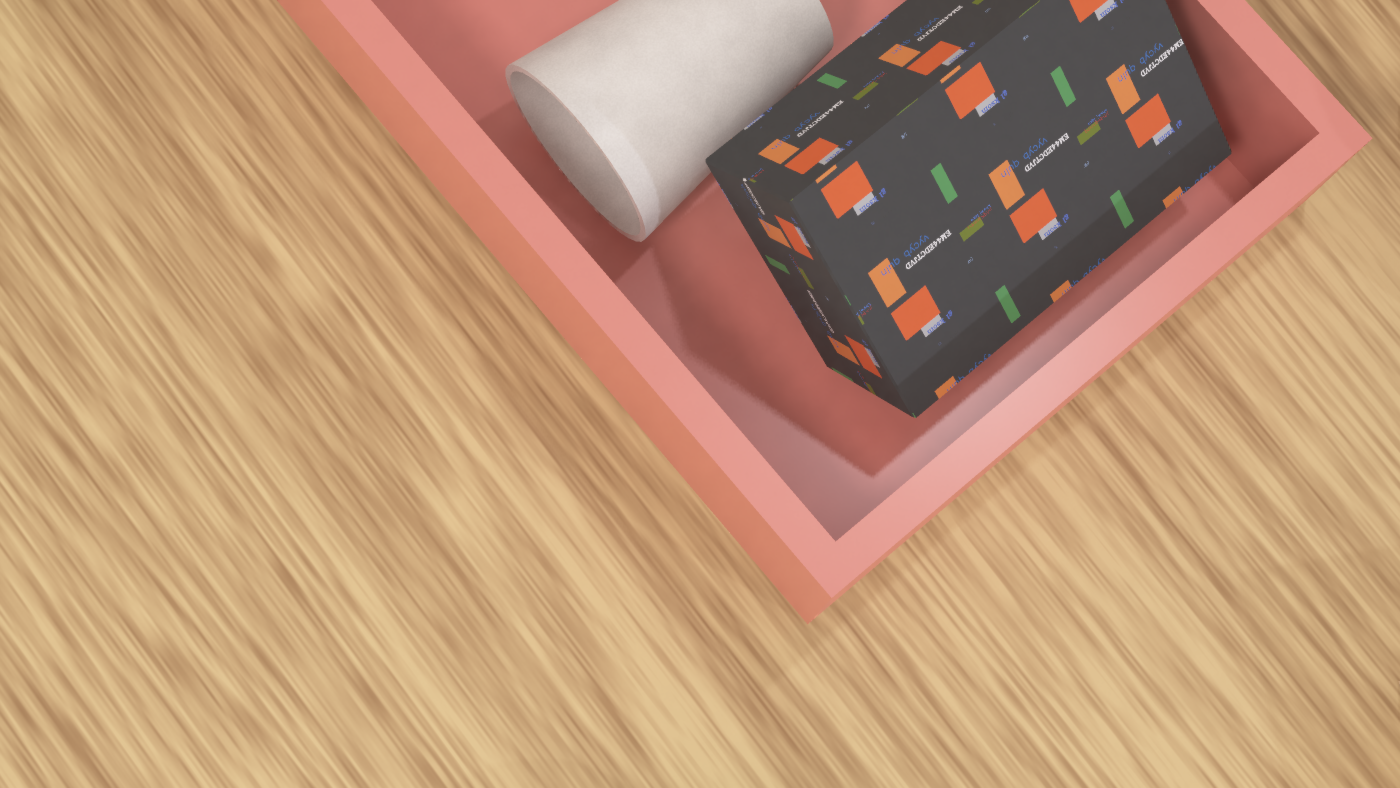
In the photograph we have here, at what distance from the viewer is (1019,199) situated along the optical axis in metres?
0.81

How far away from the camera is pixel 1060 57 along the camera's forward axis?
2.604 ft

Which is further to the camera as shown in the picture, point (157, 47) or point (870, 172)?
point (157, 47)

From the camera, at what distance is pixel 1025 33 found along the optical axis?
78.4cm

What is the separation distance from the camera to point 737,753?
83.5 cm

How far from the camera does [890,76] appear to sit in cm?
79.3

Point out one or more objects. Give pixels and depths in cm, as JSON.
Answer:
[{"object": "cup", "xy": [660, 94], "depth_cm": 80.5}]

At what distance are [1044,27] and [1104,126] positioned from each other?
0.05 meters

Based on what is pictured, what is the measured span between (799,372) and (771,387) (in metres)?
0.01

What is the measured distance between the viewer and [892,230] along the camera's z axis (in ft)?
2.57

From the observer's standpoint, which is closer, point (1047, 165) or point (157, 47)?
point (1047, 165)

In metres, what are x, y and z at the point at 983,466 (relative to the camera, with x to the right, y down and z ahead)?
(0.098, 0.025, 0.787)

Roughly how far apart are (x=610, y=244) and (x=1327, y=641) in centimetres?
30.9

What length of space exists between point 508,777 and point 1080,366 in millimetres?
253

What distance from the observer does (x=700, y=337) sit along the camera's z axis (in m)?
0.86

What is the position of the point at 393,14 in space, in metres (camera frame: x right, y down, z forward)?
(-0.119, -0.147, 0.885)

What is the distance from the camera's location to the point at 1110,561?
2.818 feet
